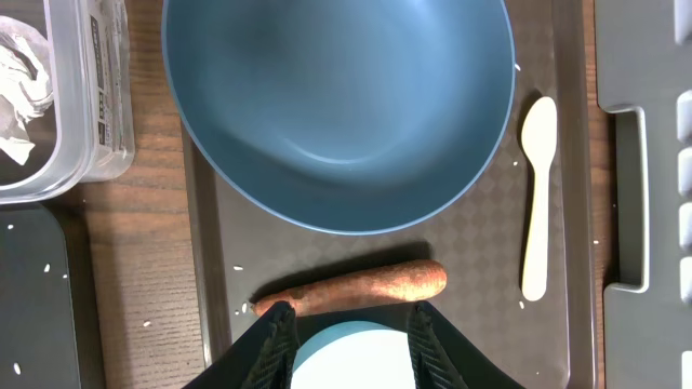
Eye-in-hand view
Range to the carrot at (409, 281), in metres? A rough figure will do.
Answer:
0.23 metres
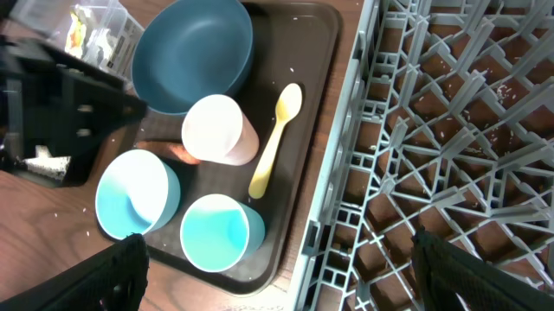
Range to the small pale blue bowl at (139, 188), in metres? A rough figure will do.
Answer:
0.42 metres
